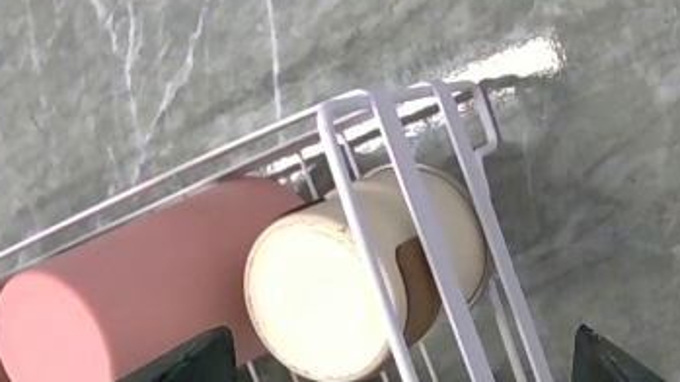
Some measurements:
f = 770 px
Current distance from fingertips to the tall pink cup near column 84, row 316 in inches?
6.2 in
